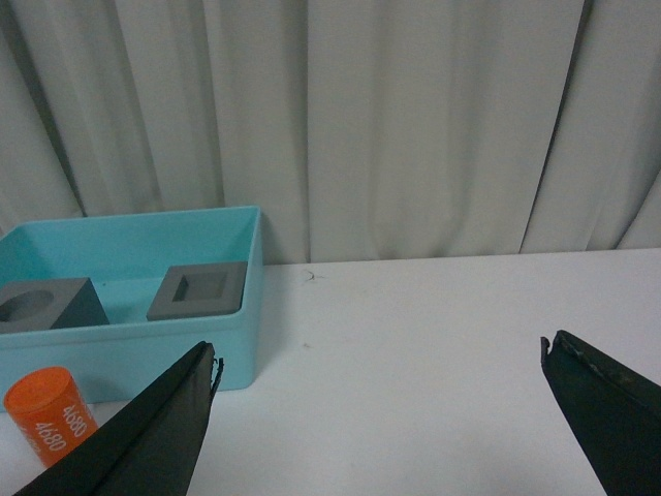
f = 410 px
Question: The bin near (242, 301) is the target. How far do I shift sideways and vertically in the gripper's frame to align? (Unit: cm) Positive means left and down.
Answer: 9.2, 16.2

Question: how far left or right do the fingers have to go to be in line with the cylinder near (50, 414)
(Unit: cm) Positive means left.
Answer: 22.6

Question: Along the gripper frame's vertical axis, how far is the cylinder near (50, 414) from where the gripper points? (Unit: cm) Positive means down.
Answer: 19.7

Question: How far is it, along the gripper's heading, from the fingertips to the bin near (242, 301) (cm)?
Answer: 23.5

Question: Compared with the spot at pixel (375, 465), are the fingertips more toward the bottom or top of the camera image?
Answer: top

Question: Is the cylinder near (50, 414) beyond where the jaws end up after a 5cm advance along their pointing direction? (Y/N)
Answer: Y

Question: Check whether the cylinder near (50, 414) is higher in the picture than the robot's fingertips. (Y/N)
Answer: N

